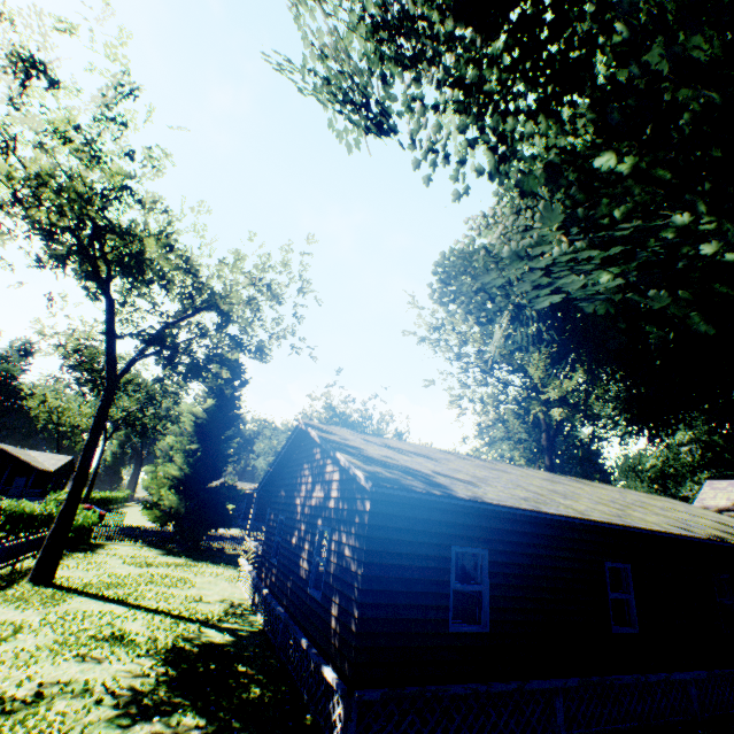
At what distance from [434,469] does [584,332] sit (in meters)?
8.38

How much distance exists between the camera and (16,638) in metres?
9.34

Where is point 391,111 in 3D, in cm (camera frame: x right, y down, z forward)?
(64, -672, 971)

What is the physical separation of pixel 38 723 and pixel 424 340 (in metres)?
32.2

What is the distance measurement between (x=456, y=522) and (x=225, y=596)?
41.8ft

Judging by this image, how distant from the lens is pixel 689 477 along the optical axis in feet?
210

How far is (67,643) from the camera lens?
940 cm

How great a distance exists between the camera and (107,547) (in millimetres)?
24067

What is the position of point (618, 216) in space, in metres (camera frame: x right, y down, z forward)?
(4.08, -2.43, 5.96)

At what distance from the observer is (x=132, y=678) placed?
8146 millimetres

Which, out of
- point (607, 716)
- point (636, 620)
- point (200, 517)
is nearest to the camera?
point (607, 716)

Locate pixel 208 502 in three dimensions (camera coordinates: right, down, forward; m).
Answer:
(-11.63, 9.99, 26.97)

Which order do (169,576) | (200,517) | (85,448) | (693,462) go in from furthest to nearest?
(693,462) > (200,517) > (169,576) > (85,448)

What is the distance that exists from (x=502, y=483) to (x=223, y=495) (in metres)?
22.8

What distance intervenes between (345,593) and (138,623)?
843 centimetres

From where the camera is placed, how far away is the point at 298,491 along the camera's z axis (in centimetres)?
1283

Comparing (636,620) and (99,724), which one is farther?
(636,620)

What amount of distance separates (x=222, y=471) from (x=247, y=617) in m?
16.3

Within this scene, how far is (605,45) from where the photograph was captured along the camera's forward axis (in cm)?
779

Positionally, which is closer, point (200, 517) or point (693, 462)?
point (200, 517)

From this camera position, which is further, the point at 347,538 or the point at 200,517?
the point at 200,517

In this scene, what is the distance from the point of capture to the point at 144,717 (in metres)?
6.83

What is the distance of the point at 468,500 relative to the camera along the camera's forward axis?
7.12m
